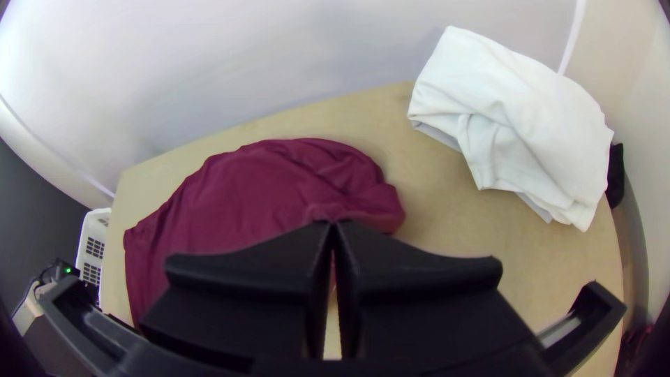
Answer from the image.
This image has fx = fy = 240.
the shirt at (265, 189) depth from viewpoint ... 36.1 cm
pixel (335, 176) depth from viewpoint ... 33.4 cm
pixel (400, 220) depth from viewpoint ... 28.4 cm
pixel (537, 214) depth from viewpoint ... 23.4 cm
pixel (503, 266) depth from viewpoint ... 22.2 cm
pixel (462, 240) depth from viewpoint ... 25.7 cm
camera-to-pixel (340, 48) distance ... 44.0 cm
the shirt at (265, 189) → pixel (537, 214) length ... 40.4 cm
